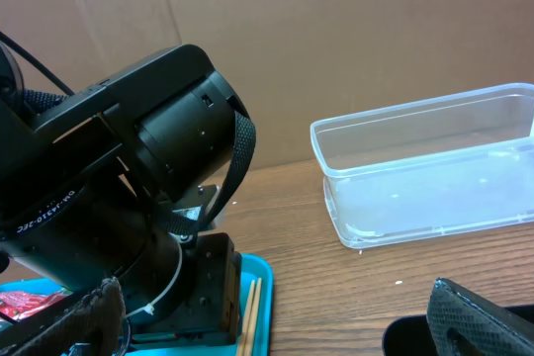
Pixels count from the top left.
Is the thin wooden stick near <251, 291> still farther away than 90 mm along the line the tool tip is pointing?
Yes.
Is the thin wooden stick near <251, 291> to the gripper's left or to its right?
left
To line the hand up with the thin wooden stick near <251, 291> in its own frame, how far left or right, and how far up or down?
Left by 25 mm; down by 181 mm.
